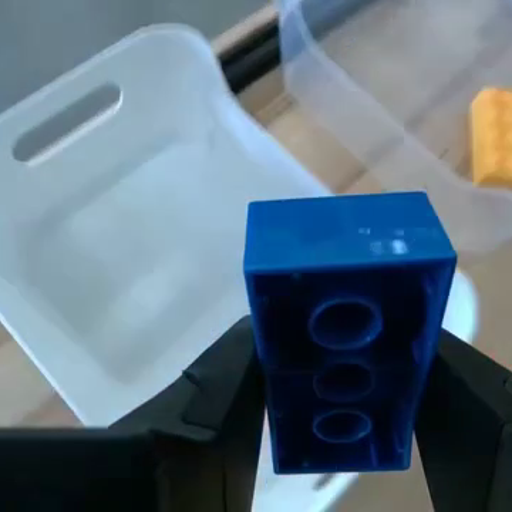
Trimming the image from the bottom edge upward, which of the orange-yellow block at x=504, y=140 or the blue block at x=349, y=265 stays visible longer?
[A] the orange-yellow block [B] the blue block
Answer: A
Is a leftward sweep from the image centre the one that risks meeting the orange-yellow block at x=504, y=140?
[A] no [B] yes
Answer: A
Would the blue block at x=349, y=265 lead if the blue block at x=349, y=265 and the orange-yellow block at x=504, y=140 got reeled in toward the camera together?
[A] no [B] yes
Answer: B
Would moving the gripper leftward in the image take it from the orange-yellow block at x=504, y=140 toward the blue block at x=349, y=265?
[A] no [B] yes
Answer: B
Using a heat-style depth colormap where near is light and far is dark, would the orange-yellow block at x=504, y=140 or the blue block at x=349, y=265 be the darker patch? Select the orange-yellow block at x=504, y=140 or the blue block at x=349, y=265.
[A] the orange-yellow block [B] the blue block
Answer: A
